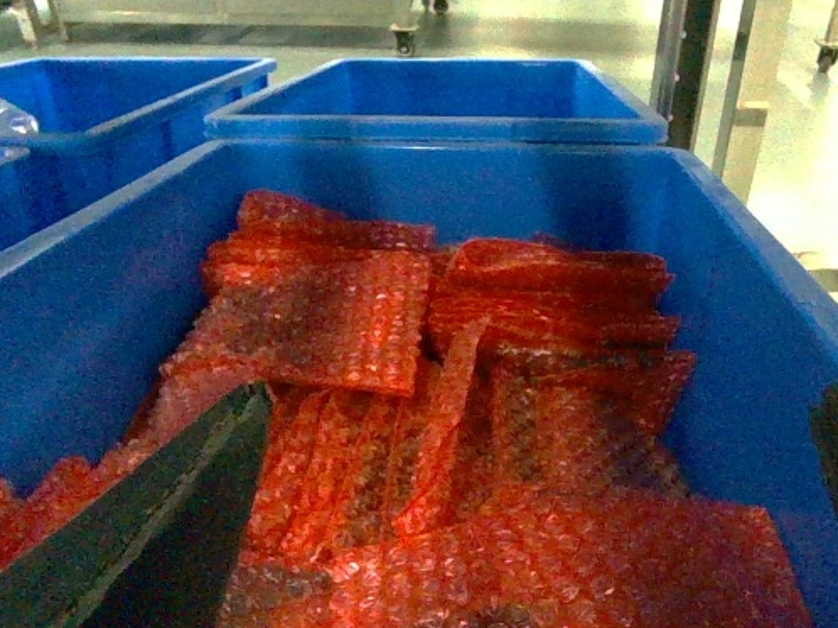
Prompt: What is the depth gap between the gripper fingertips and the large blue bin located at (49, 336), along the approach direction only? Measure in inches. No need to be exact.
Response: 6 inches

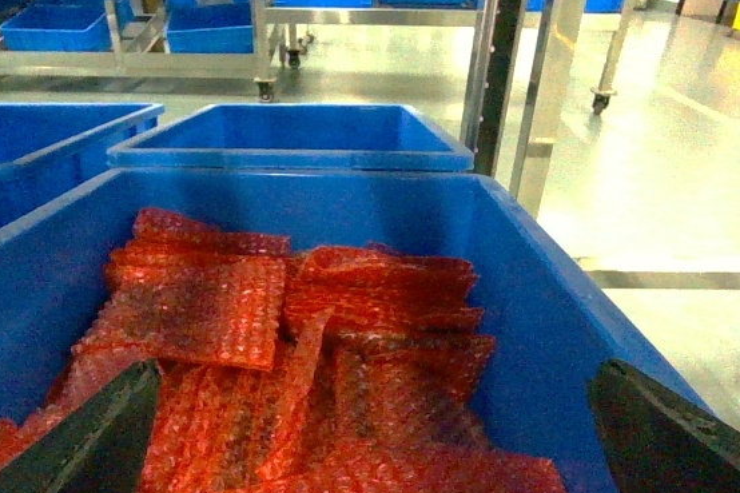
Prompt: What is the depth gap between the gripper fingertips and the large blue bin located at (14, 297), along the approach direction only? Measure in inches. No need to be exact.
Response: 8 inches

